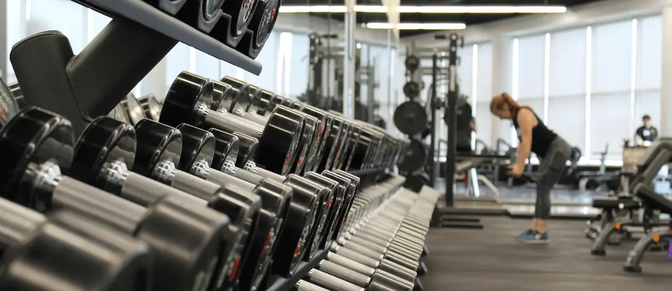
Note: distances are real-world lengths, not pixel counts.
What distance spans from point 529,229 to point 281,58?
4253 millimetres

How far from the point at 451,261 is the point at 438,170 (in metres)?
10.2

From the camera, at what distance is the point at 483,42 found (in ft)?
55.0

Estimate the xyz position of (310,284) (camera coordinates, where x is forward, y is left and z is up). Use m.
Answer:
(1.61, 0.06, -0.33)

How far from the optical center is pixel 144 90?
2111 millimetres

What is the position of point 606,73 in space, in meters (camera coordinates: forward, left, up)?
(13.71, -5.45, 1.44)

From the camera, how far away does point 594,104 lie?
14039mm

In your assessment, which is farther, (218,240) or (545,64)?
(545,64)

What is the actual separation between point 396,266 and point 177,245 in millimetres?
1524

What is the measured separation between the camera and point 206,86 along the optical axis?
134cm

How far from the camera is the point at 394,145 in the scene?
483cm

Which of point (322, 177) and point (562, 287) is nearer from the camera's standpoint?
point (322, 177)

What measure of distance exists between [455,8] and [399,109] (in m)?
3.65

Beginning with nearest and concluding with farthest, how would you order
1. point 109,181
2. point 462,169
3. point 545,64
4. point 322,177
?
point 109,181
point 322,177
point 462,169
point 545,64

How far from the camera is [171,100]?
1283 mm

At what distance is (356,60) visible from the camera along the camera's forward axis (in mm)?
6277

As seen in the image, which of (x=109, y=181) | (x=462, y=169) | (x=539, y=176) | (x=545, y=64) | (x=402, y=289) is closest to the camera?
(x=109, y=181)

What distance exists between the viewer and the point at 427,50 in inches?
392

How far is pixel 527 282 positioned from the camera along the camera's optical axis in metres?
4.60

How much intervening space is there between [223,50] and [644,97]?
13.3 m

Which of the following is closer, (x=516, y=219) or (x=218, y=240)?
(x=218, y=240)

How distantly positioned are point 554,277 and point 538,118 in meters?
2.44

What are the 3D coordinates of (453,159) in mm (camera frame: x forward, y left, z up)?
(8594, -1490, -174)
